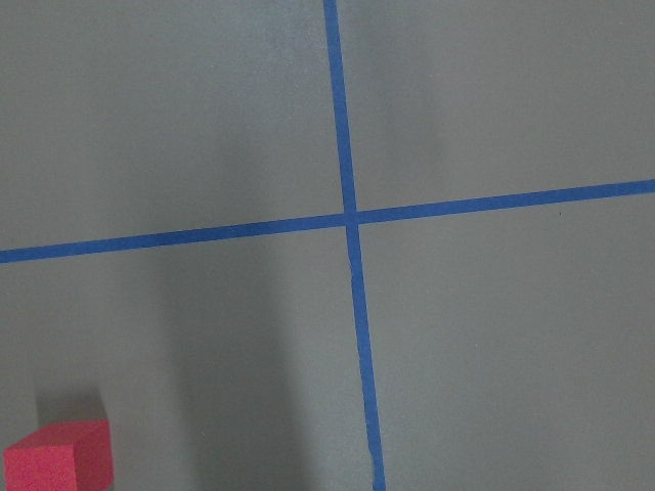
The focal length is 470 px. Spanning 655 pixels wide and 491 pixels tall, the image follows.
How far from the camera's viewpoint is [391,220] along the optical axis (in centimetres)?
37.1

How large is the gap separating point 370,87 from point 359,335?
0.639 ft

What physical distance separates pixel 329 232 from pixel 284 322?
0.261 ft

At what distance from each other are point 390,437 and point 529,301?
0.153 metres

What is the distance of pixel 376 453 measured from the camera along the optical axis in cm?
37.2

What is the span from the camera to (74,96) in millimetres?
373

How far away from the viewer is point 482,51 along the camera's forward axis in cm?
36.9

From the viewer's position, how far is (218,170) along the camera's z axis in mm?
372

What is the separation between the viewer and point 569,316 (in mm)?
370

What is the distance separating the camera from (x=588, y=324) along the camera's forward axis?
370 mm

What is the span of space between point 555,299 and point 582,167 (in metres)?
0.106

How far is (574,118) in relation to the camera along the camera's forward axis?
1.209 feet

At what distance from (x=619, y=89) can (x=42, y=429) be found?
0.521 m

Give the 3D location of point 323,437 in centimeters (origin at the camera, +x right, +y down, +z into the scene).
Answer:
(-0.3, 15.3, 37.3)

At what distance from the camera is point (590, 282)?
37.0 cm

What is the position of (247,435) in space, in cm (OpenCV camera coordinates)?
(-6.4, 15.2, 37.4)

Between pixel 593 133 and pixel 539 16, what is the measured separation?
3.95 inches

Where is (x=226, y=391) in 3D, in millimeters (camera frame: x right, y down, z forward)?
(-80, 117, 374)
